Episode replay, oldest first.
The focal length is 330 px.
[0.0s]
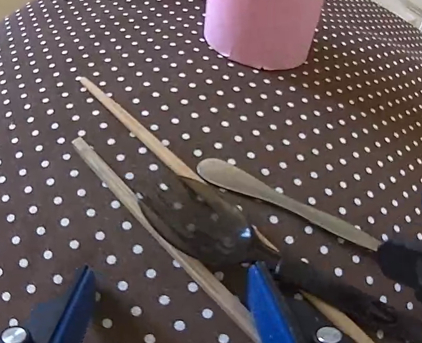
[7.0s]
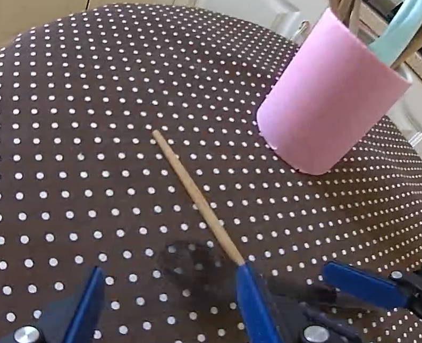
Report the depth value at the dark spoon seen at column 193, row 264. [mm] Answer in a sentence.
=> The camera is separated from the dark spoon seen at column 193, row 264 by 166 mm.
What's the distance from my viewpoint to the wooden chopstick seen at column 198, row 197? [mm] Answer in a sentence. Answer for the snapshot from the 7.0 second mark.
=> The wooden chopstick seen at column 198, row 197 lies at roughly 193 mm from the camera.
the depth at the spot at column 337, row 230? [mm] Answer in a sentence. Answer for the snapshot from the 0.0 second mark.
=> The estimated depth of the spot at column 337, row 230 from the camera is 147 mm.
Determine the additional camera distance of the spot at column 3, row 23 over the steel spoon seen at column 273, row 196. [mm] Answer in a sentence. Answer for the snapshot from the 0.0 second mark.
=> The distance from the camera to the spot at column 3, row 23 exceeds that to the steel spoon seen at column 273, row 196 by 75 mm.
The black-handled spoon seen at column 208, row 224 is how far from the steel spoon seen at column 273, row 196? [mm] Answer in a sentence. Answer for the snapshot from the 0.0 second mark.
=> The real-world distance between the steel spoon seen at column 273, row 196 and the black-handled spoon seen at column 208, row 224 is approximately 36 mm.
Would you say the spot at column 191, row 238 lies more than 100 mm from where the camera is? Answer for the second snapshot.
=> Yes.
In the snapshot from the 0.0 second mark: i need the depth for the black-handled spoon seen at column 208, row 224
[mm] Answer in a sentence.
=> The camera sees the black-handled spoon seen at column 208, row 224 at a depth of 138 mm.
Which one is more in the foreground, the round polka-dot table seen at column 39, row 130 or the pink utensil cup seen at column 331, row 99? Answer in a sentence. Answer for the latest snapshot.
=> Depth-wise, of the round polka-dot table seen at column 39, row 130 and the pink utensil cup seen at column 331, row 99, the nearer is the round polka-dot table.
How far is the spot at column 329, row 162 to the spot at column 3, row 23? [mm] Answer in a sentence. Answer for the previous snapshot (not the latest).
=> The vector from the spot at column 329, row 162 to the spot at column 3, row 23 has a length of 285 mm.
